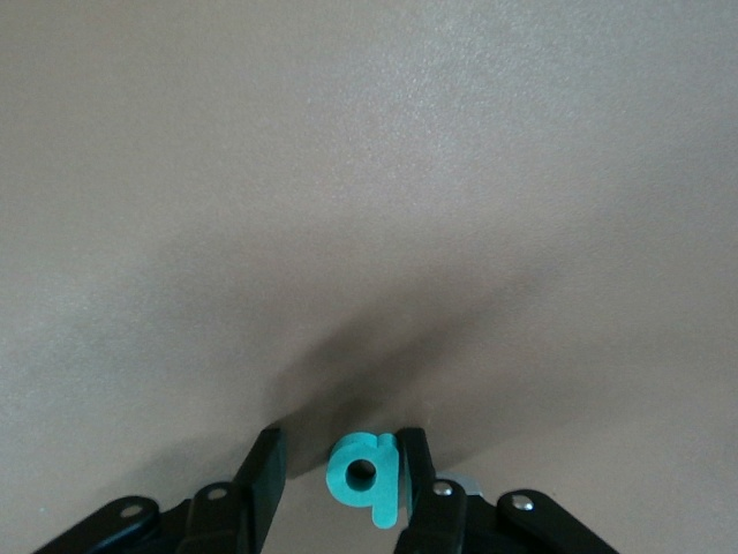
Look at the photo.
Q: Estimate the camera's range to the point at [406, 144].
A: 13.8 cm
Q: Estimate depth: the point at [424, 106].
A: 13.6 cm
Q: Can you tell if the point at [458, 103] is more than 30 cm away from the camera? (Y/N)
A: N
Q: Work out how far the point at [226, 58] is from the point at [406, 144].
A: 6.0 cm
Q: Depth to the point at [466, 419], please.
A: 15.3 cm
